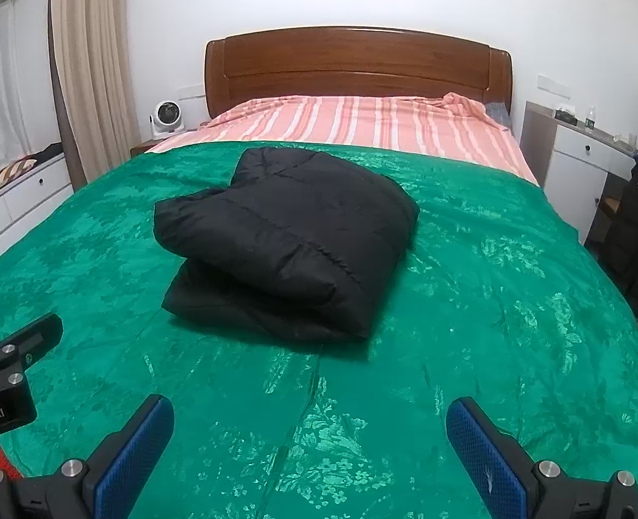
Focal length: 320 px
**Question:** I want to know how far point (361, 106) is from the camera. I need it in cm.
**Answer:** 150.7

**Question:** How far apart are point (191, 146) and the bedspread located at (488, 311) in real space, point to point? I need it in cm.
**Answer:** 135.0

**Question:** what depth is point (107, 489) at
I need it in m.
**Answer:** 0.053

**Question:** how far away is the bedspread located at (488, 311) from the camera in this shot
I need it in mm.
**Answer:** 418

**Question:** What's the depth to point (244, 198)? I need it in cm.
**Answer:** 38.5

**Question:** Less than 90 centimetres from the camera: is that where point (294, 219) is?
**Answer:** yes

